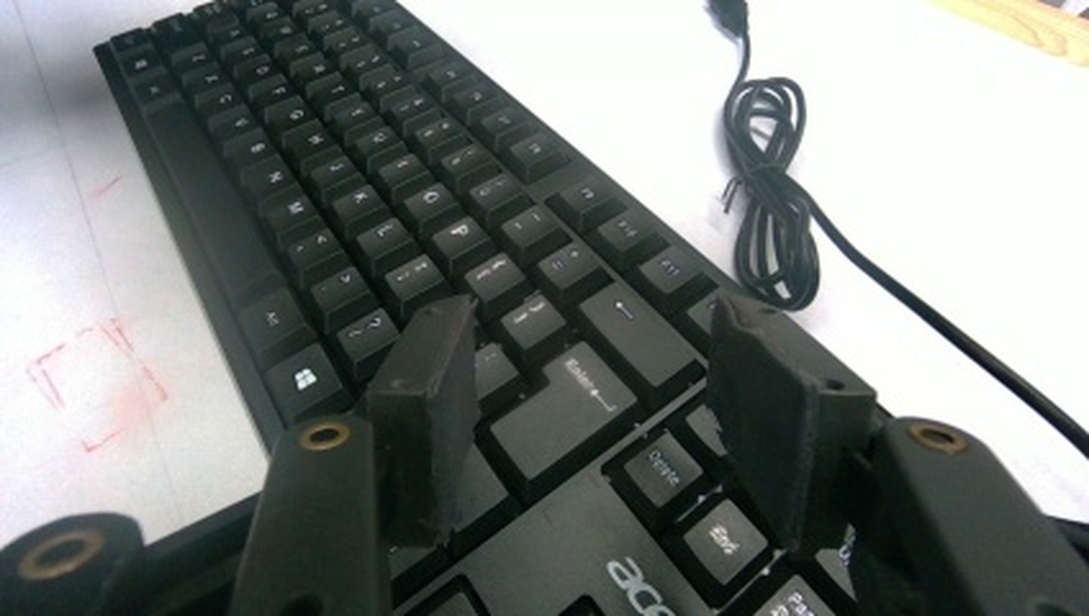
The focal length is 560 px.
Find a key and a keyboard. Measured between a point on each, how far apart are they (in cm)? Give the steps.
Key: at (625, 327), depth ≈ 14.8 cm
Keyboard: at (373, 191), depth ≈ 18.3 cm
Difference across the image ≈ 8.8 cm
Depth difference = 18.3 - 14.8 = 3.5 cm
Straight-line distance = √(difference across the image² + depth difference²) = √(8.8² + 3.5²) = 9.5 cm
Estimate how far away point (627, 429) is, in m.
0.14
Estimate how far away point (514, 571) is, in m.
0.12
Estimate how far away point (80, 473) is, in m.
0.15
